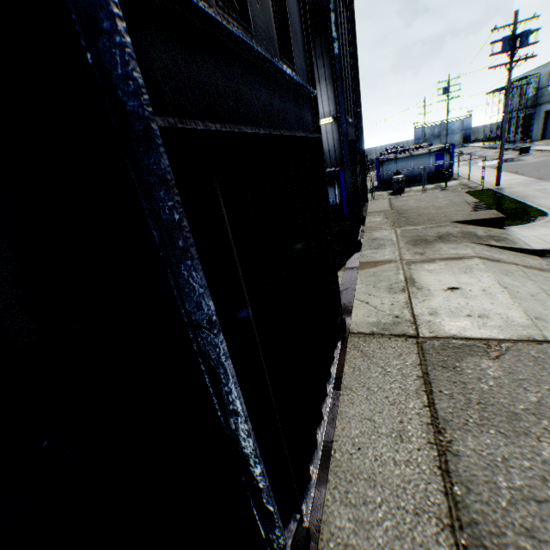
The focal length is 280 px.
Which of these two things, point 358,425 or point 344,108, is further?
point 344,108

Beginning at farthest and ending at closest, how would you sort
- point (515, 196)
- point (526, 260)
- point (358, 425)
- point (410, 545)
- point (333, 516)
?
point (515, 196)
point (526, 260)
point (358, 425)
point (333, 516)
point (410, 545)

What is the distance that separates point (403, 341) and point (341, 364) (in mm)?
1535

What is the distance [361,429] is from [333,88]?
19.2 m

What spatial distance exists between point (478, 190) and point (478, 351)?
64.3ft

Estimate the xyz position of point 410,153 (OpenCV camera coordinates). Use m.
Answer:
(13.62, -12.24, 27.67)

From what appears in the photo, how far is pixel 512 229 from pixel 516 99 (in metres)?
46.6

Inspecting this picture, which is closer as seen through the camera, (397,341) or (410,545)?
(410,545)

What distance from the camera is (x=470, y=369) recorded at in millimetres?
4988

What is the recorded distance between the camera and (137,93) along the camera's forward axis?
1219mm

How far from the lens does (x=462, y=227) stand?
12211mm

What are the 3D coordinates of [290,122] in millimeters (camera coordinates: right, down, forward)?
(210, -2016, 3635)

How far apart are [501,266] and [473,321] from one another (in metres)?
3.68

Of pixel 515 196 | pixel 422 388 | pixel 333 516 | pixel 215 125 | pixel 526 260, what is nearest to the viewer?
pixel 215 125

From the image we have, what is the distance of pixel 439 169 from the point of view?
79.6 ft

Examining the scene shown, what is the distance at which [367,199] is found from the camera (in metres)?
20.6

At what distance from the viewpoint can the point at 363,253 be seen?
1125cm

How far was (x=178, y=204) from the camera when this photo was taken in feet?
4.65

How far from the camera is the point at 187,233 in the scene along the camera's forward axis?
58.2 inches

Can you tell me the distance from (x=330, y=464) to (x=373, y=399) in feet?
4.53

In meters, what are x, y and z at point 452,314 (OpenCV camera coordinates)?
(4.22, 0.95, 6.54)

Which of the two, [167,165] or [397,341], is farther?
[397,341]

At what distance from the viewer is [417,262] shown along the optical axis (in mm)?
9539
